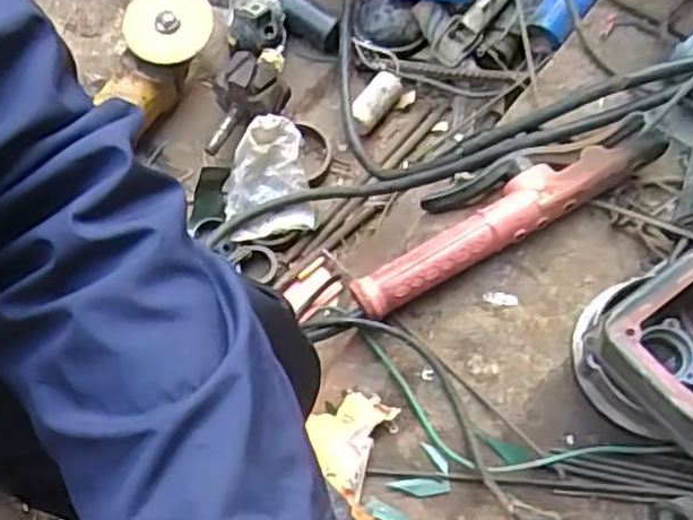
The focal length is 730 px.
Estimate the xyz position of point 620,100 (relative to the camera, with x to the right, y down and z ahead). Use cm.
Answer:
(23.5, -13.8, 68.9)

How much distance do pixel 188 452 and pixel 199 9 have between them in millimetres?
691

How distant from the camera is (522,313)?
0.653 meters

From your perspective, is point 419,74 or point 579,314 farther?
point 419,74

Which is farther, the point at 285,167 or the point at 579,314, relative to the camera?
the point at 285,167

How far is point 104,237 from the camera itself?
252 millimetres

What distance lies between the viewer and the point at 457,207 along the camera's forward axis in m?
0.691

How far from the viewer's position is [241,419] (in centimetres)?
25.3

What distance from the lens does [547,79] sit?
0.767 metres

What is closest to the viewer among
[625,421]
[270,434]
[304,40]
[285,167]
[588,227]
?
[270,434]

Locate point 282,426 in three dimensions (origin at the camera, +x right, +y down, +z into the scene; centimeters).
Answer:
(-2.4, 6.3, 27.1)

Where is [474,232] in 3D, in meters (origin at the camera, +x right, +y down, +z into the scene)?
(0.105, -0.022, 0.639)

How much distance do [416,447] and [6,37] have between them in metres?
0.469

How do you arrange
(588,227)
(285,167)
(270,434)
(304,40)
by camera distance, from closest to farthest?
(270,434) < (588,227) < (285,167) < (304,40)

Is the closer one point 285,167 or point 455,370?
point 455,370

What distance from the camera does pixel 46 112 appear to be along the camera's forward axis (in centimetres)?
24.5

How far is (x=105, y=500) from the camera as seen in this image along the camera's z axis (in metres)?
0.253

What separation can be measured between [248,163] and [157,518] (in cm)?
60.3

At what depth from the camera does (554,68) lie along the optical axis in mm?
769

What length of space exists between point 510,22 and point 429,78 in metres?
0.103

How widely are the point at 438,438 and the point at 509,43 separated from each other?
48.3 centimetres

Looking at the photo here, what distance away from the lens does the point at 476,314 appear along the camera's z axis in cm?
65.2

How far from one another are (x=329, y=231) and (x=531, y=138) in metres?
0.236
